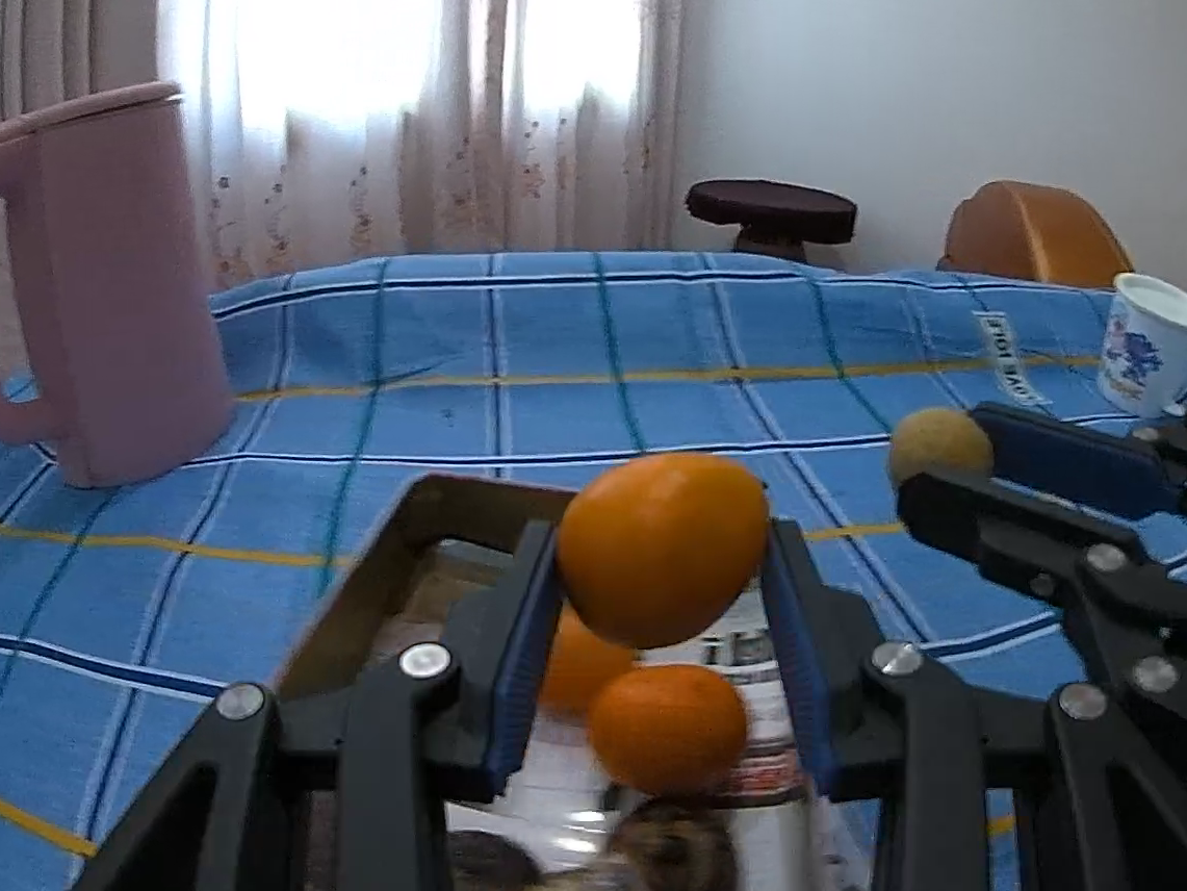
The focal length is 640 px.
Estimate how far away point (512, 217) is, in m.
1.637
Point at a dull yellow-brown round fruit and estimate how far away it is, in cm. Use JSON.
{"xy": [930, 435], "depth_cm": 13.4}
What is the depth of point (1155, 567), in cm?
8.4
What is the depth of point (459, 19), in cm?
116.7
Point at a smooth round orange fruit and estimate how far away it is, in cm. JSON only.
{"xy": [665, 538], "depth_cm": 9.9}
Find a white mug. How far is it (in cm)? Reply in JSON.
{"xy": [1156, 346], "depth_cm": 38.6}
